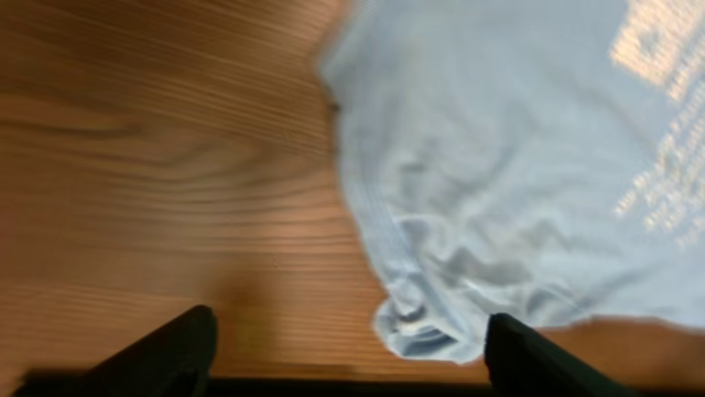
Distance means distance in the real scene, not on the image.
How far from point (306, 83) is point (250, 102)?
3.1 centimetres

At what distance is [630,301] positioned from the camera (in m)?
0.345

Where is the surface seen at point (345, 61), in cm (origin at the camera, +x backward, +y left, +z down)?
(-18.4, 0.5, -7.1)

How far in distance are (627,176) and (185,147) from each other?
30.1 centimetres

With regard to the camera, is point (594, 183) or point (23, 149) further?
point (594, 183)

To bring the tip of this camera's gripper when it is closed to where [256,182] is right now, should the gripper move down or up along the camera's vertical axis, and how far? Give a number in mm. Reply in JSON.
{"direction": "up", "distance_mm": 44}

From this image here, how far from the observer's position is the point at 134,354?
66 millimetres

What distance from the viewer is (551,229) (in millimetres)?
275

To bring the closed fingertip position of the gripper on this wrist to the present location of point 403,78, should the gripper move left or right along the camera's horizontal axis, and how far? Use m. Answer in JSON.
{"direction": "right", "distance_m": 0.028}

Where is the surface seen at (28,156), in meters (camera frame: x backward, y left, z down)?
(-0.178, 0.164, -0.022)

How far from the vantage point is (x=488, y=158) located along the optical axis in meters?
0.231

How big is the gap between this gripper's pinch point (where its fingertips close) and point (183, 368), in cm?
4.1

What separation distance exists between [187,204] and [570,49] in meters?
0.238

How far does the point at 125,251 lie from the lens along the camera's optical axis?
21.6cm

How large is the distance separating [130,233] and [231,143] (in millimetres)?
84

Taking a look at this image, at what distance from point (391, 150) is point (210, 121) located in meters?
0.102

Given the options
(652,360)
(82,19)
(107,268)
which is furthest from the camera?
(652,360)

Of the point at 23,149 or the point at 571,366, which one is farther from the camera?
the point at 23,149

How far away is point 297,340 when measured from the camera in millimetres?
284

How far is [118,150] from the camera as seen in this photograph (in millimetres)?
185

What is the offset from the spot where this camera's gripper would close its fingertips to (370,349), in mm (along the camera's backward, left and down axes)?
(-213, -15, 95)

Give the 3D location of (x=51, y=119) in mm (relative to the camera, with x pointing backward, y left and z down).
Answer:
(-172, 147, -39)

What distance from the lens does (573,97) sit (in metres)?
0.220

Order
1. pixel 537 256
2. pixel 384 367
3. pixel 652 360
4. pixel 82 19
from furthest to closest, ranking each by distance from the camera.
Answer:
pixel 652 360, pixel 384 367, pixel 537 256, pixel 82 19

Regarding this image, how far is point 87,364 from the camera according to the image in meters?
0.255

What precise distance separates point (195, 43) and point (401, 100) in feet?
0.354

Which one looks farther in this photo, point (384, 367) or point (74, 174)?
point (384, 367)
